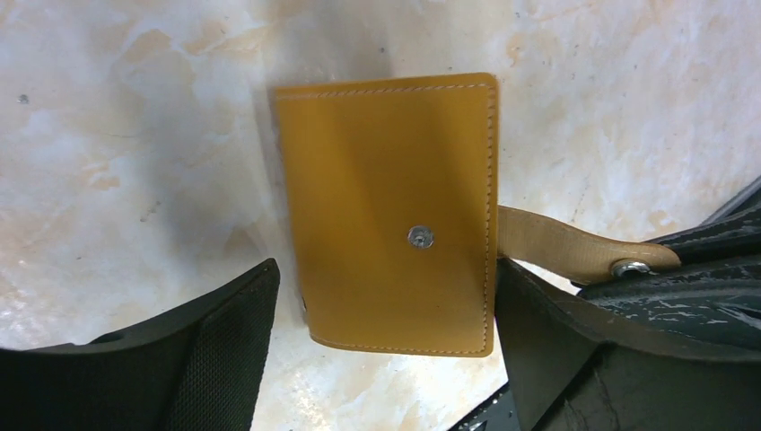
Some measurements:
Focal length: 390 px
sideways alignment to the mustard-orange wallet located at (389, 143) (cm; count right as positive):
+0.1
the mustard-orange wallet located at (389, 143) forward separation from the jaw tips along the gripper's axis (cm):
1.5
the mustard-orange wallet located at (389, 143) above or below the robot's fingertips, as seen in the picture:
above
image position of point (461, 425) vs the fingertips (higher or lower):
lower
